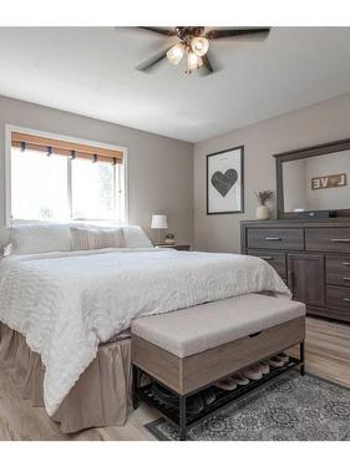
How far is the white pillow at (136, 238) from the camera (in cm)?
353.3
